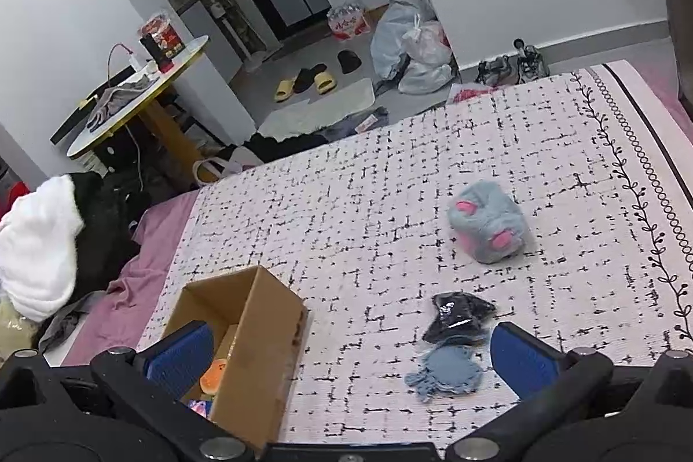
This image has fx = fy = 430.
Operator: Quick one: in the image, is the black pouch down or up from the plush cube at (489,230)?
Robot: down
Operator: The plush cube at (489,230) wider than 0.04 m? (Y/N)
Robot: Y
Operator: For horizontal centring in the photo, must the plush cube at (489,230) travel left or right?
Robot: left
Operator: Keeping the camera still, which direction would the black pouch have to move to be centred left-to-right in the image? Answer left or right.
Robot: left
